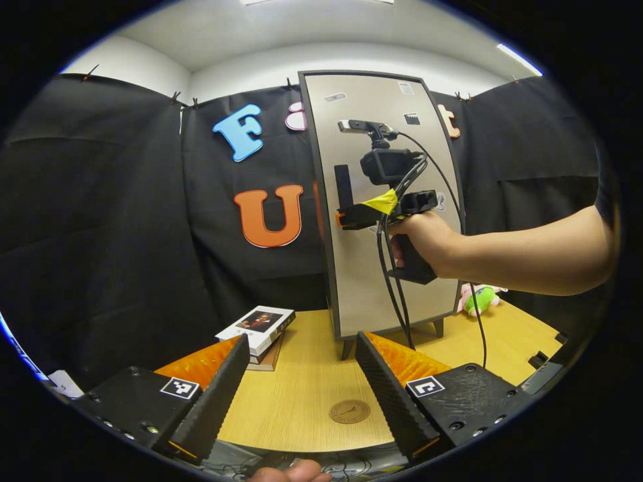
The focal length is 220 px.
The distance between the camera and pixel (344, 110) comes out to 415 millimeters.
The photo places pixel (155, 318) at a depth of 613 millimeters.
The photo places pixel (415, 345) at a depth of 570 millimeters.
distance from pixel (344, 110) to pixel (140, 218) is roughly 809 millimeters
Measured from the camera, pixel (222, 256) is 890 millimeters away.
The distance between the lens and pixel (140, 218) is 603 millimeters.
